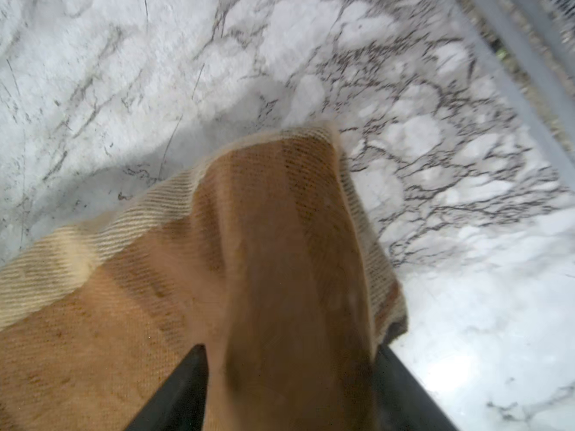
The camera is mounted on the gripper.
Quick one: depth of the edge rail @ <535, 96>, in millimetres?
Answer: 155mm
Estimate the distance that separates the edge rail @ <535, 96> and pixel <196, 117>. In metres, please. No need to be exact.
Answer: 0.20m
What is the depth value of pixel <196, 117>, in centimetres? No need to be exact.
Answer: 20cm
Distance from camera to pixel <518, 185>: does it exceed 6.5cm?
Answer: yes
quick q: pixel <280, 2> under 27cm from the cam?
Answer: yes
